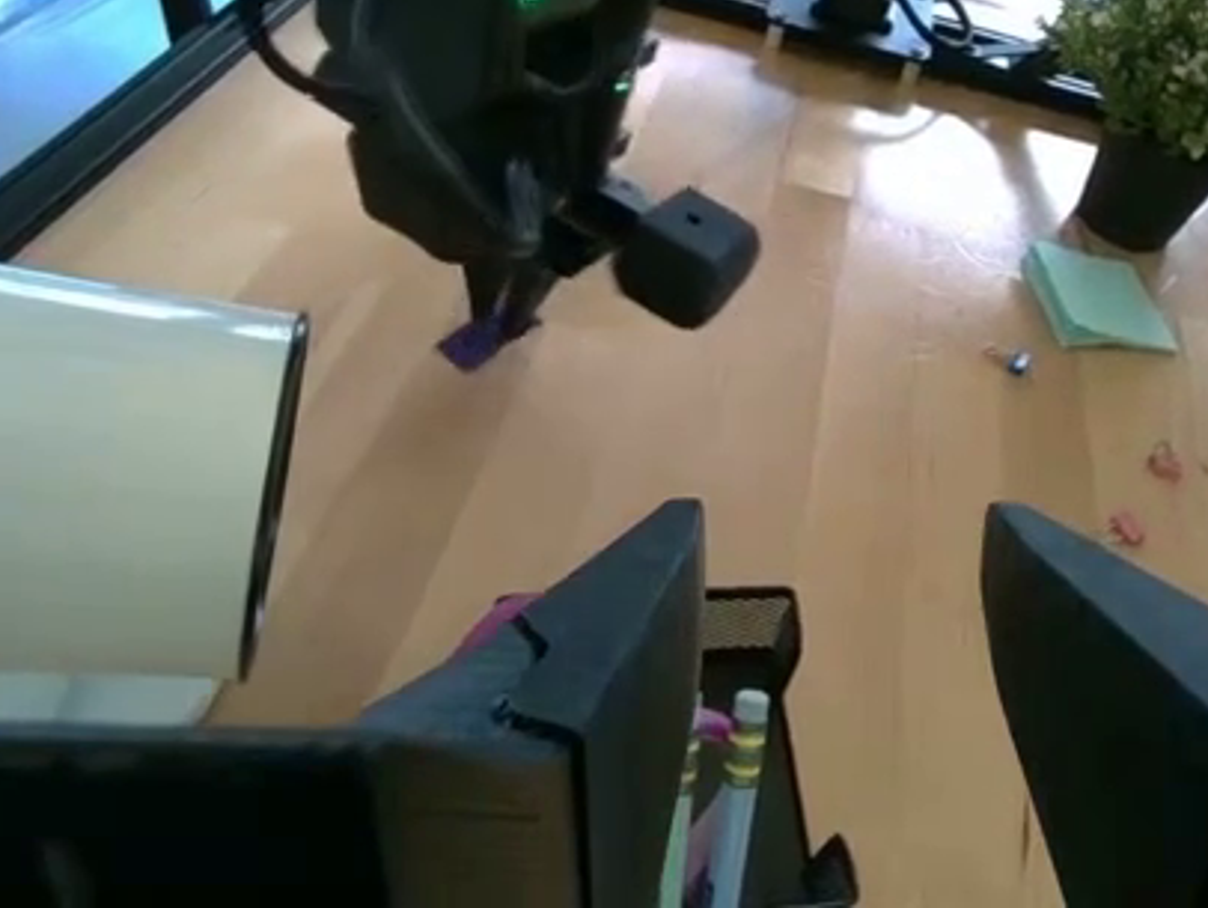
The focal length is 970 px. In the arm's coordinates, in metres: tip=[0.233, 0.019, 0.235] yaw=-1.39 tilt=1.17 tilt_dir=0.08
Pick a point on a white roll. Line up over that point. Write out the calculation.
White roll: at (37, 418)
Spot straight below the gripper: below the image
Offset right in the image ≈ -0.155 m
Offset up in the image ≈ 0.086 m
Image right, in the arm's axes = (cos(yaw), sin(yaw)) = (cos(-1.39), sin(-1.39)) = (0.180, -0.984)
Image up, in the arm's axes = (-sin(yaw), cos(yaw)) = (0.984, 0.180)
Move = offset right × image right + offset up × image up = -0.155 × (0.180, -0.984) + 0.086 × (0.984, 0.180) = (0.057, 0.168) m
Goal = tip + move = (0.233, 0.019) + (0.057, 0.168) = (0.290, 0.187) m
Distance to move = √(0.057² + 0.168²) = 0.177 m
Lined up to begin with (within 0.02 m)? 0.177 ≥ 0.02, so no
